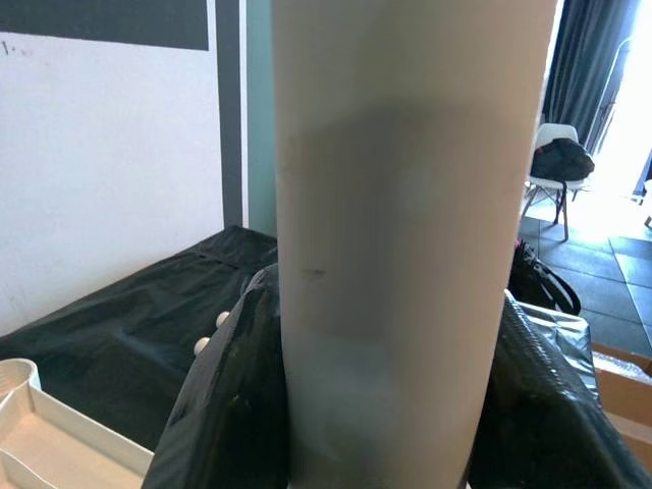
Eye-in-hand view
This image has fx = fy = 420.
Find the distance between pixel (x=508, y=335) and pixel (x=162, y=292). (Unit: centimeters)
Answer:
66.2 centimeters.
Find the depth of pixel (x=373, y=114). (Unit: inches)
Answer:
2.3 inches.
